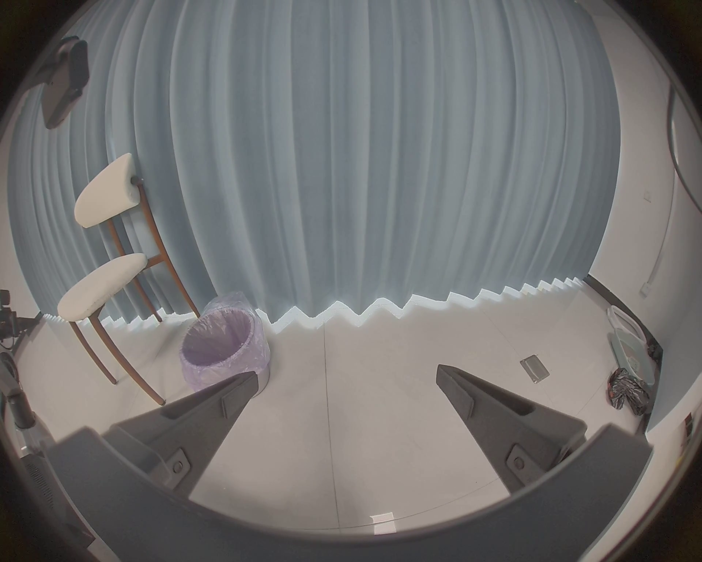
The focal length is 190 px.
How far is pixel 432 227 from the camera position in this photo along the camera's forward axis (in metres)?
0.630

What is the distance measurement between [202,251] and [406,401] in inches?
33.57

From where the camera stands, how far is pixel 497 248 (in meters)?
0.697

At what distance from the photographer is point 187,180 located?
17.38 inches

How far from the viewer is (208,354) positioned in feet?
1.556

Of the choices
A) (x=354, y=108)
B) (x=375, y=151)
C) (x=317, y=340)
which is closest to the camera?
(x=354, y=108)

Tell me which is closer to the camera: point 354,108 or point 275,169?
point 354,108

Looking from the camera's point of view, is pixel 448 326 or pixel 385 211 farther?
pixel 448 326

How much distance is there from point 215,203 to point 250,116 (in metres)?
0.310

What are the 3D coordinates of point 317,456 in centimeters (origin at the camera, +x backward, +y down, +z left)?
(-38.3, 45.6, 8.6)

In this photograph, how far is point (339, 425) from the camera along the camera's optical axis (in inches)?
18.15

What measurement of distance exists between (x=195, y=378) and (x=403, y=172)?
32.11 inches

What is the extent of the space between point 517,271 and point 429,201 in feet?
2.201

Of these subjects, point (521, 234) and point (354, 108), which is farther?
point (521, 234)

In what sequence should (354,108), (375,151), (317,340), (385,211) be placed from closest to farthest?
(354,108) → (375,151) → (385,211) → (317,340)

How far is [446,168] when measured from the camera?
513 mm

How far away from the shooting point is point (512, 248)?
0.699 m

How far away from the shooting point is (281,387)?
1.845 ft

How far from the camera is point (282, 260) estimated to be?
72.4 cm

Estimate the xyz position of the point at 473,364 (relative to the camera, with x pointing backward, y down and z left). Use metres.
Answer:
(-0.571, 0.295, -0.438)

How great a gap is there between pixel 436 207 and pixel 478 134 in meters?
0.296

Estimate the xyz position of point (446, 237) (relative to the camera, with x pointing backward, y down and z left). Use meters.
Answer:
(-0.664, -0.167, -0.364)

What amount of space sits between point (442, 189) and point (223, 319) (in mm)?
822
